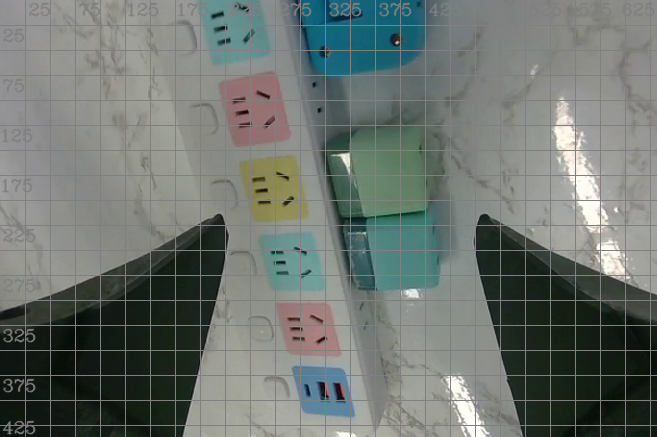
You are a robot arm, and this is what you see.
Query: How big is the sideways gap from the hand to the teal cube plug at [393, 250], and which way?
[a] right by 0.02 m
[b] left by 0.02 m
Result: a
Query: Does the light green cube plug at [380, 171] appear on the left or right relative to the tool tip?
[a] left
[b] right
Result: b
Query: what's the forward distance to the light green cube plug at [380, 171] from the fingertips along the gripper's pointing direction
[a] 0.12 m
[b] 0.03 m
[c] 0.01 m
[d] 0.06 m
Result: d
